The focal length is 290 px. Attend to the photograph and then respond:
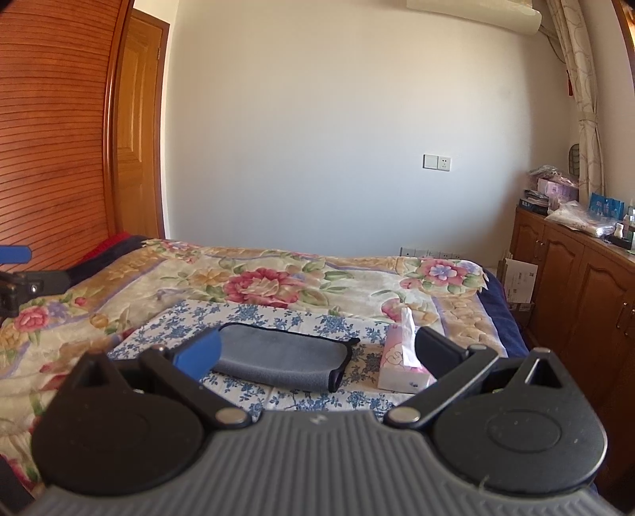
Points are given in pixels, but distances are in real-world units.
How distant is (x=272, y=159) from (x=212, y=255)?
2.771 ft

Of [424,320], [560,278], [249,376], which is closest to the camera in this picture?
[249,376]

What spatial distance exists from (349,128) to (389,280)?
1.023 meters

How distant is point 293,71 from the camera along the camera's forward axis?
4.822 ft

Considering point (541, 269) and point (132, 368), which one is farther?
point (541, 269)

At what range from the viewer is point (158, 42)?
138.2 cm

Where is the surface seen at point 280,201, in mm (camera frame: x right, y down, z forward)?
(-235, -354, 1752)

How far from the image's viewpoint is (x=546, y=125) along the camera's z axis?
124.9cm

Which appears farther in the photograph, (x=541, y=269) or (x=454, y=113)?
(x=454, y=113)

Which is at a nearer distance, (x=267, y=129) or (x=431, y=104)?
(x=431, y=104)

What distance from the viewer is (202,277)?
0.910m

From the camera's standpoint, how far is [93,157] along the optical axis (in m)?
0.791

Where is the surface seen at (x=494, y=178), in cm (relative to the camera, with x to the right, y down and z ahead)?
(101.6, -47.6, 145.0)

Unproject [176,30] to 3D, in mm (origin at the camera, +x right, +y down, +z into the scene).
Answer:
(-1039, -1671, 1452)

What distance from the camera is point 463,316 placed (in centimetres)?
70.5

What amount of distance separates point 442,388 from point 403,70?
175.9 cm

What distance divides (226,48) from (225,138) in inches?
25.06

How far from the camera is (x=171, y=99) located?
1.639 meters

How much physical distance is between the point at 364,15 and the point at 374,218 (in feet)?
4.156

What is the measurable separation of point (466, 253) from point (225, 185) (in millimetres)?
1563

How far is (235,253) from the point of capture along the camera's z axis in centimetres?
110.1

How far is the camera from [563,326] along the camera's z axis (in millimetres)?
909

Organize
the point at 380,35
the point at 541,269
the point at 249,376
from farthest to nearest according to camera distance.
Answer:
the point at 380,35 > the point at 541,269 > the point at 249,376
